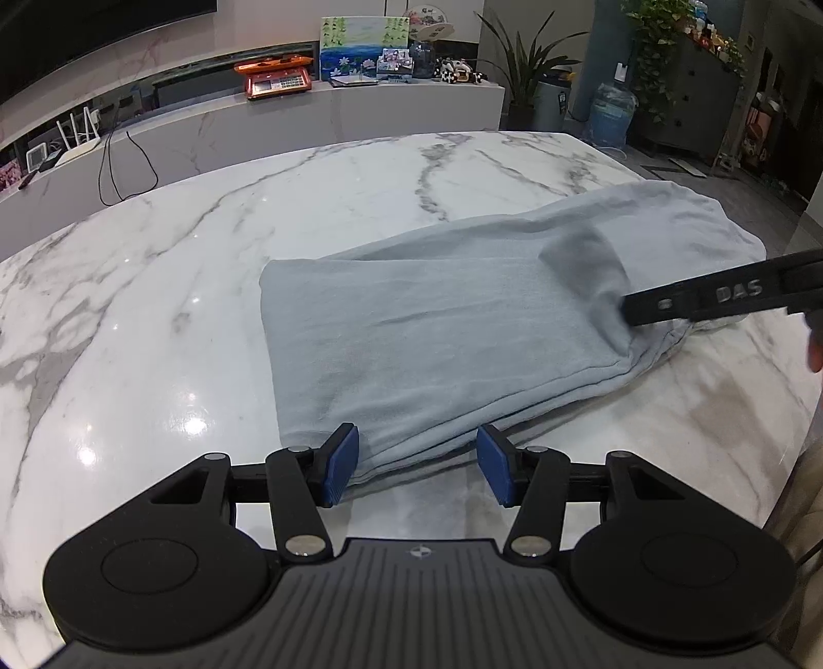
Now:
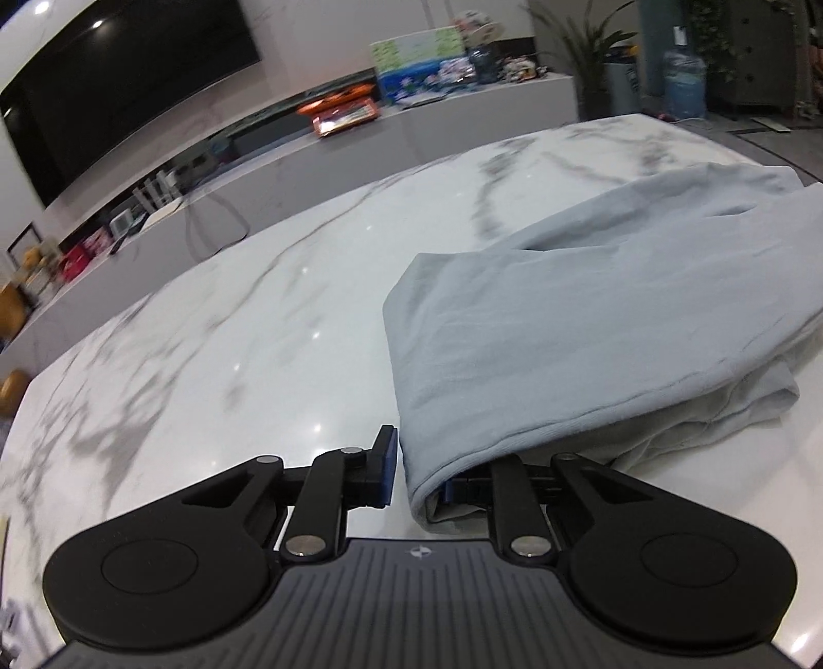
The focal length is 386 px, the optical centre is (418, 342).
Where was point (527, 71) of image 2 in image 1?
[463, 74]
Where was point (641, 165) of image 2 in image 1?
[566, 178]
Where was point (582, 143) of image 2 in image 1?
[515, 149]
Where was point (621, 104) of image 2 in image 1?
[544, 122]
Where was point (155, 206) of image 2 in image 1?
[72, 143]
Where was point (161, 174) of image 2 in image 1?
[86, 109]
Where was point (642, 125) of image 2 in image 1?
[569, 144]
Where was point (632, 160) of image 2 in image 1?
[559, 172]
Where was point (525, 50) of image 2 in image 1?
[466, 54]
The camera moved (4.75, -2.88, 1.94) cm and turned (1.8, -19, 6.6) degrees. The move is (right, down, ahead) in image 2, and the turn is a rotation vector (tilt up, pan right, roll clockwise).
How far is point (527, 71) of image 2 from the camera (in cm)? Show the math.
In image 1: (463, 74)
Lens distortion: too large to triangulate
Depth ≈ 124.4 cm
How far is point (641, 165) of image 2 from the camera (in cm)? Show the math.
In image 1: (566, 178)
Lens distortion: too large to triangulate
Depth ≈ 33.2 cm
